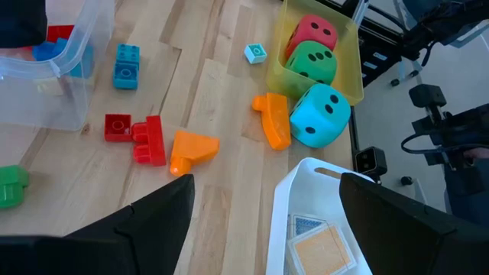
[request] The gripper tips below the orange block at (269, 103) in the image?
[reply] yes
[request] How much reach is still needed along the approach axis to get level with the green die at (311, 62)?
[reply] about 14.1 in
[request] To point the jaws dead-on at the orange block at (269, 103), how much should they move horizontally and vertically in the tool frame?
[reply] 1.1 in right, 1.2 in down
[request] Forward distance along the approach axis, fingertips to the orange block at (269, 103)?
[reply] about 12.7 in
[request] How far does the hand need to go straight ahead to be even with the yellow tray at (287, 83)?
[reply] about 14.3 in
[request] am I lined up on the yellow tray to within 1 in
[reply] no
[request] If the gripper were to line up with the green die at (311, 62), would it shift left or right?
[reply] right
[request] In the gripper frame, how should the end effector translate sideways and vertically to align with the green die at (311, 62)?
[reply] 4.0 in right, 1.4 in up
